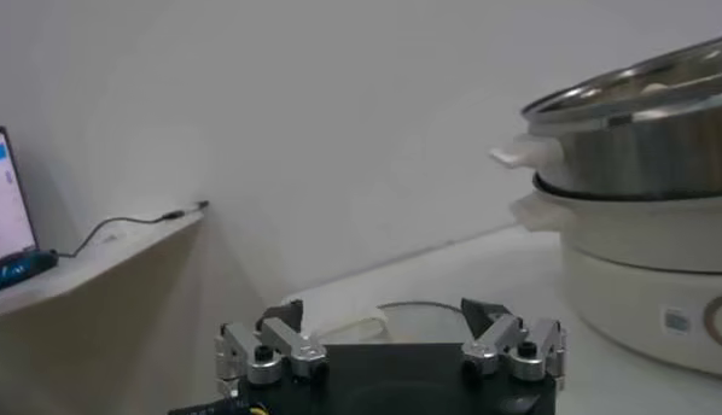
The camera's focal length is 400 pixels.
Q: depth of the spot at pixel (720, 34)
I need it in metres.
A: Depth: 0.608 metres.
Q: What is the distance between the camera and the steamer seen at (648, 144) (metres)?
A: I'd say 0.254 metres.
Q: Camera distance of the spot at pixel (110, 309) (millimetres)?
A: Around 789 millimetres.
